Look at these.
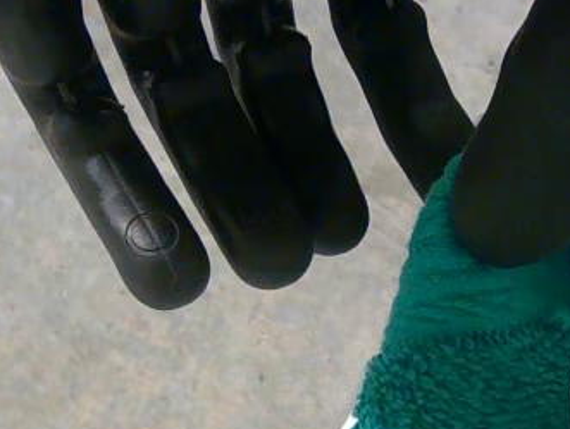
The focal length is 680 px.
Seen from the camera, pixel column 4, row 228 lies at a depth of sixty-six centimetres.
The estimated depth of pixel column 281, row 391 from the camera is sixty-eight centimetres.
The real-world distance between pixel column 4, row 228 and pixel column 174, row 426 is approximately twenty-five centimetres.
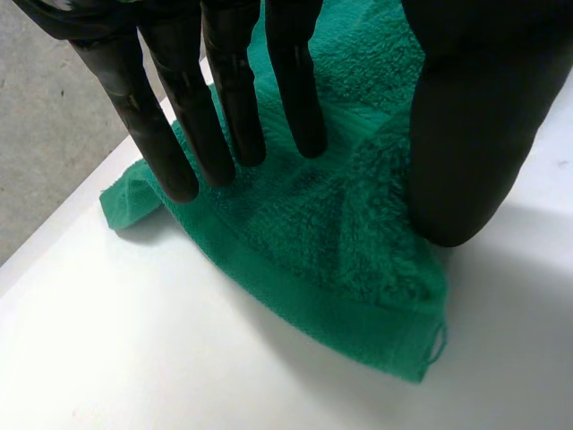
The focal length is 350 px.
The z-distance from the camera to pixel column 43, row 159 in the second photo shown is fifty centimetres.
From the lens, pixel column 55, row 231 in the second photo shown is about forty-six centimetres away.
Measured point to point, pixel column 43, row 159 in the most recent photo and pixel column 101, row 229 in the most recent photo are thirty-one centimetres apart.
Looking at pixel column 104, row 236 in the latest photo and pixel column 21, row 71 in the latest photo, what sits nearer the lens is pixel column 104, row 236 in the latest photo.
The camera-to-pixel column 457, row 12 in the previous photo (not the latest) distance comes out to seventy-five centimetres.
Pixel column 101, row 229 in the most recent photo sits twenty-eight centimetres from the camera.
